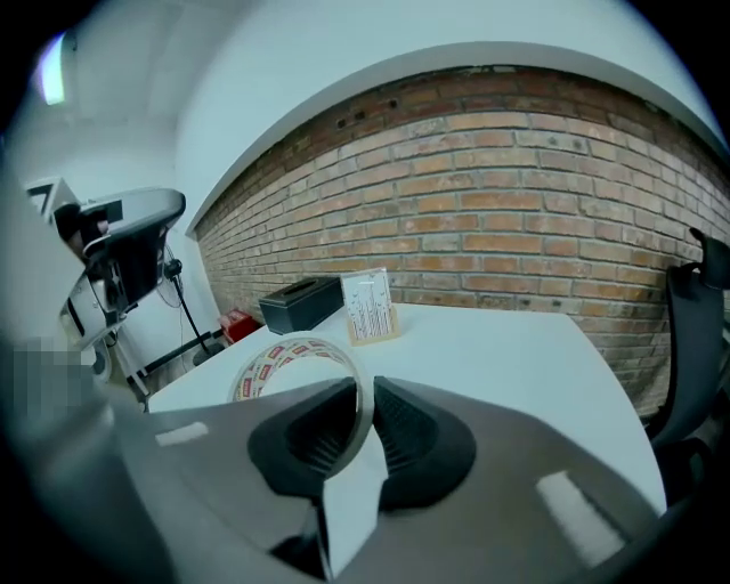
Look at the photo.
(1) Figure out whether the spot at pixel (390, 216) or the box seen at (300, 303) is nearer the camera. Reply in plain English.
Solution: The box seen at (300, 303), by the look of it.
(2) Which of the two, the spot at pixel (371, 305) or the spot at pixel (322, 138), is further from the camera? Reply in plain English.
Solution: The spot at pixel (322, 138) lies farther out.
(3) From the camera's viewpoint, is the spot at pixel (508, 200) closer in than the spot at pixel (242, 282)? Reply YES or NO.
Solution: YES
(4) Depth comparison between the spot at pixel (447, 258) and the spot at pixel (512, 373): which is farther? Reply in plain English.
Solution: The spot at pixel (447, 258) is the farther one.
